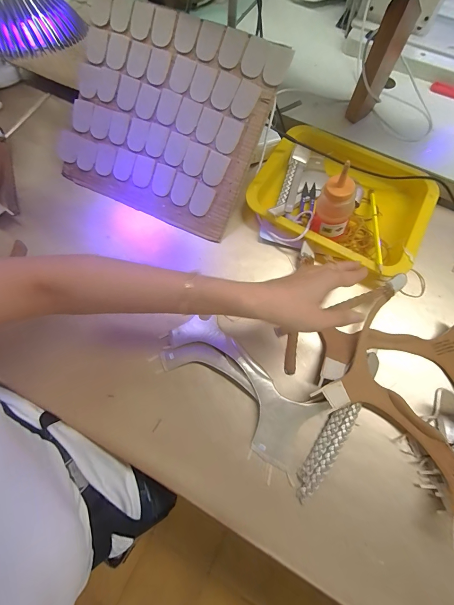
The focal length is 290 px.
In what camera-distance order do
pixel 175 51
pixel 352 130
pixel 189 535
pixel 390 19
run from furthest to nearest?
pixel 189 535
pixel 352 130
pixel 175 51
pixel 390 19

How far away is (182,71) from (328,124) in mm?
260

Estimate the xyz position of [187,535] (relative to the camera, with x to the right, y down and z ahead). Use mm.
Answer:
(-109, 652, 967)

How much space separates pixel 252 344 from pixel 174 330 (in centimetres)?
10.8

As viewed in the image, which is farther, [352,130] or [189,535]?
[189,535]

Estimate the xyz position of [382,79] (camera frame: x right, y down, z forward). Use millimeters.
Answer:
(237, -341, 371)

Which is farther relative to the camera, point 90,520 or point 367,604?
point 90,520

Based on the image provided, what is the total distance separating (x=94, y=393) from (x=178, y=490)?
0.154 m

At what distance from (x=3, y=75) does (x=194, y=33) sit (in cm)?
42.7

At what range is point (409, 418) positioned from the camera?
0.353 m

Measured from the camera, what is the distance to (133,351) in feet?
1.346

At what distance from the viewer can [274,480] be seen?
1.195 ft

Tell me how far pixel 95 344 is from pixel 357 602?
0.401 metres

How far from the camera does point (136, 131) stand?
0.416m

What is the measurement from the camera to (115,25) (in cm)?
37.2

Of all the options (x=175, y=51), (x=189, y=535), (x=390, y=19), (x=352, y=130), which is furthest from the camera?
(x=189, y=535)

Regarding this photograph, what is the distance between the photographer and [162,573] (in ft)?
3.160

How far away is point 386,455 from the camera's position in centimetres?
36.7

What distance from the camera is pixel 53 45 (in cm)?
22.2

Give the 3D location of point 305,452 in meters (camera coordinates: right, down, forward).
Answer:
(0.094, 0.168, 0.368)

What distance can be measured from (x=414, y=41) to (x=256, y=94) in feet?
1.291

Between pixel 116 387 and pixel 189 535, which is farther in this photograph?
pixel 189 535

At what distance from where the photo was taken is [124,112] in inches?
16.31
